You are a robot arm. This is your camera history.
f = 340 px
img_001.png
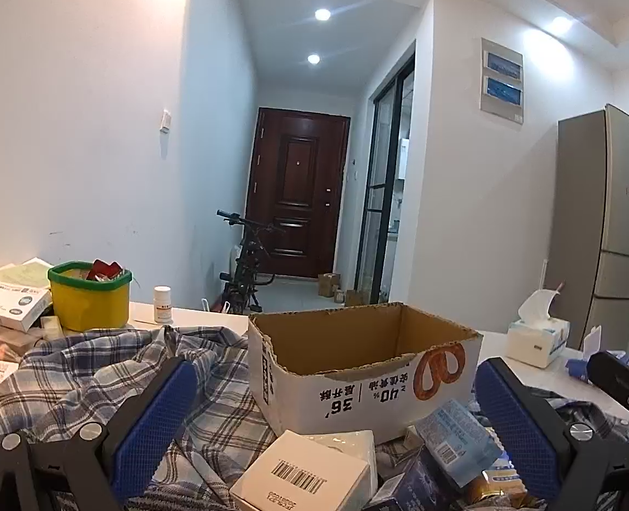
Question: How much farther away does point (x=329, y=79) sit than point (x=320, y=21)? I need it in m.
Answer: 1.30 meters more distance.

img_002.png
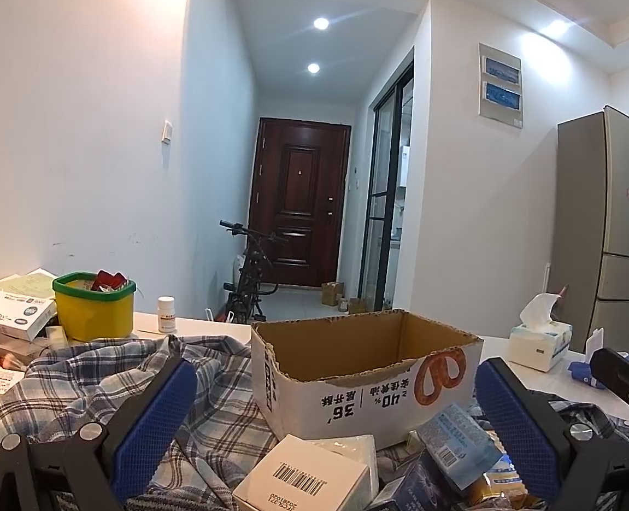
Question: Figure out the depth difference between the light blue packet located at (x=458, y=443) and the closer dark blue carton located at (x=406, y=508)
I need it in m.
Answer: Around 0.06 meters deeper.

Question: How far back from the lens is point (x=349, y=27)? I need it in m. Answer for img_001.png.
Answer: 2.22 meters.

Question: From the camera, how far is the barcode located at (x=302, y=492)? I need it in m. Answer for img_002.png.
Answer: About 0.13 meters from the camera.

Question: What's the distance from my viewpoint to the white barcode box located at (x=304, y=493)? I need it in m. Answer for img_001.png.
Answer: The depth is 0.12 meters.

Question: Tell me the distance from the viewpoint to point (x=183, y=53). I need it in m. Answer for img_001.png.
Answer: The depth is 1.28 meters.

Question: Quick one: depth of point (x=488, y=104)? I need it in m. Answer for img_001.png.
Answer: That's 1.60 meters.

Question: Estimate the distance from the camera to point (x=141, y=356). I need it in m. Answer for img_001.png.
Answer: Point (x=141, y=356) sits about 0.35 meters away.

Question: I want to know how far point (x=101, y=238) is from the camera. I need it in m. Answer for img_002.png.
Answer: Depth: 0.91 meters.

